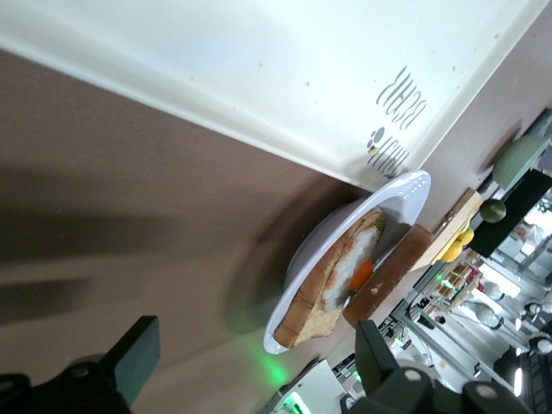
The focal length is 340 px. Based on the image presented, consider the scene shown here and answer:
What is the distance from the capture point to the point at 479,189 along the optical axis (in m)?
0.837

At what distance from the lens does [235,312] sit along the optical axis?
28.2 centimetres

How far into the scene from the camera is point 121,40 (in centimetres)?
9.7

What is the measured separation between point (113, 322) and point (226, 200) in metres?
0.089

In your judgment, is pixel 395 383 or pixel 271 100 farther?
pixel 271 100

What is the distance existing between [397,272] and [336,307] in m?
0.069

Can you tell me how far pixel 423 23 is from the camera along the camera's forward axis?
20.2 cm

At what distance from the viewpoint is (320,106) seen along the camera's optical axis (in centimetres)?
18.3

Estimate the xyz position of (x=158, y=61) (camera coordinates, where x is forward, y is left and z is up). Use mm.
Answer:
(109, 39, 49)

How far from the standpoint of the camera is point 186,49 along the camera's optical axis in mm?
113

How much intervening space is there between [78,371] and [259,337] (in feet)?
0.922

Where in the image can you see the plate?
(405,193)

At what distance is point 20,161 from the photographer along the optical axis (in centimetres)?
10.1

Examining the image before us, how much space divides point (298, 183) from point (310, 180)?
1.4 centimetres

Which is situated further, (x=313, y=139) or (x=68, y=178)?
(x=313, y=139)

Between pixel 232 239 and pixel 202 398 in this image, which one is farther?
pixel 202 398

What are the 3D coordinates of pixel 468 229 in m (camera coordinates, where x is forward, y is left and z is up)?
(1.034, -0.592, -0.059)

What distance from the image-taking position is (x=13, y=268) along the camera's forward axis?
0.121 meters
